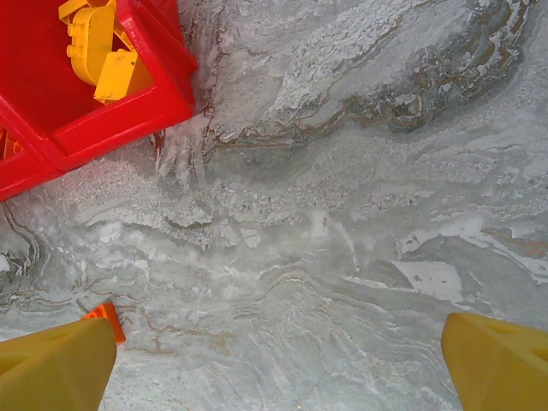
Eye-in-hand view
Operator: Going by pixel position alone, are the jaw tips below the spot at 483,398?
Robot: No.
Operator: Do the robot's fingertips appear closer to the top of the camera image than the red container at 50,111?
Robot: No.
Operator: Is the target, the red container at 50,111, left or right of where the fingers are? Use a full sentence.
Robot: Horizontally, the red container at 50,111 is offset from the gripper to the left.
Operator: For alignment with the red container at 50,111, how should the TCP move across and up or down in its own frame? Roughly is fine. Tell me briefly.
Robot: Move 17 cm to the left and 3 cm up.
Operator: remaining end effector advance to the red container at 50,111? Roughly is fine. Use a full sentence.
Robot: Depth-wise, along the approach, the red container at 50,111 lies in front of the fingers by 19 cm.
